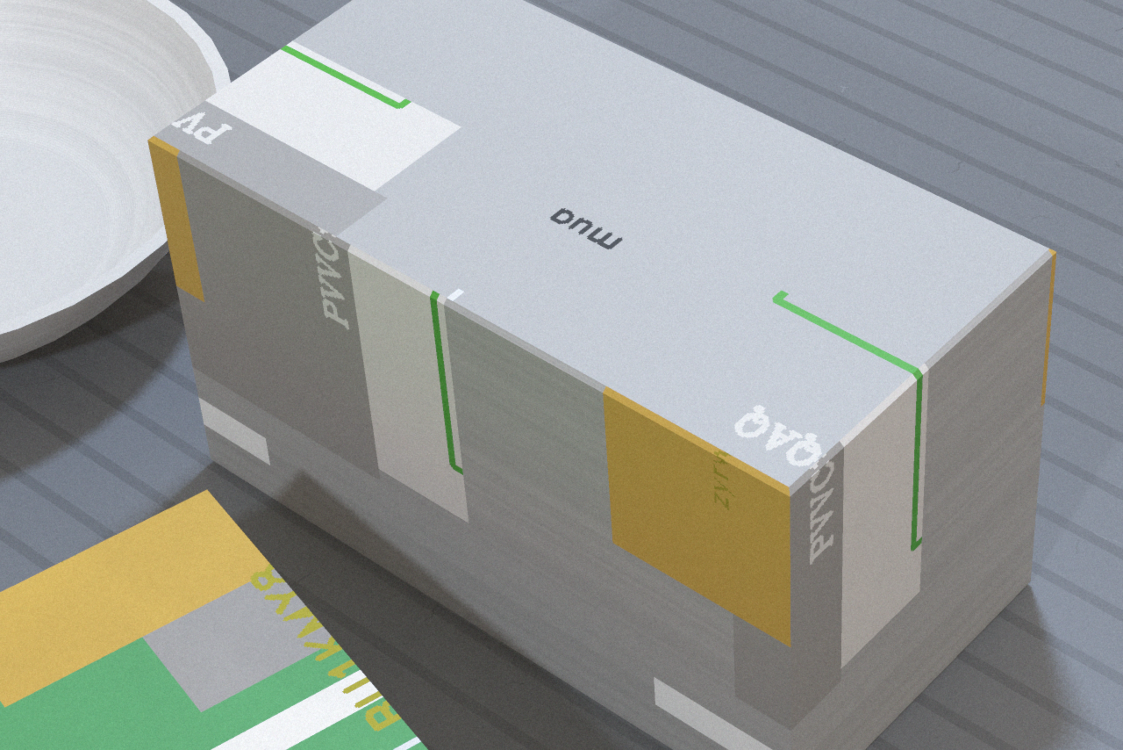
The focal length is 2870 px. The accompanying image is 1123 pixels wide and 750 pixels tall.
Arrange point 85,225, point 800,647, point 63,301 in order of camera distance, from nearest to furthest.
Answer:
point 800,647
point 63,301
point 85,225

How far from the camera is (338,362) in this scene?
0.463m

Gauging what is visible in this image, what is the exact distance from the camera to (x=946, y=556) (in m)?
0.449

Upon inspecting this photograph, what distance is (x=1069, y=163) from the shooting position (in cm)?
56.2

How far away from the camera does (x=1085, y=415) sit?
0.511 m

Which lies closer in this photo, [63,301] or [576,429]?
[576,429]

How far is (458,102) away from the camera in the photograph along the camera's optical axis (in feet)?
1.528

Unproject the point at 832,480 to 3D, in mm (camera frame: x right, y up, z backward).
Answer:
(38, -15, -406)

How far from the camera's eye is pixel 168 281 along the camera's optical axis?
21.74 inches

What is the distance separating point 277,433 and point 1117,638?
14.5 centimetres

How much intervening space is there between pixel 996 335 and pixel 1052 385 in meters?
0.092

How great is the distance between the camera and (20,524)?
0.506 meters

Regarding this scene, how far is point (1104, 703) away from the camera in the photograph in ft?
1.517

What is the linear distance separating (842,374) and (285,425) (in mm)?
115

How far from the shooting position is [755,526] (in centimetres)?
40.7

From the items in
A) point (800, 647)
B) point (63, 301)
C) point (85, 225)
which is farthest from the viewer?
point (85, 225)

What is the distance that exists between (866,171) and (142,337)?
0.523 feet

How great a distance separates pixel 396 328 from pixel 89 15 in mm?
164

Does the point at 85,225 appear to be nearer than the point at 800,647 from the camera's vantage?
No

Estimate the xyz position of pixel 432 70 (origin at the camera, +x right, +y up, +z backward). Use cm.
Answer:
(-2.1, 5.0, -47.2)

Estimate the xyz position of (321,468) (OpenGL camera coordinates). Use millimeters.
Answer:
(-41, -16, -487)

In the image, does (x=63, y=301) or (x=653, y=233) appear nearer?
(x=653, y=233)
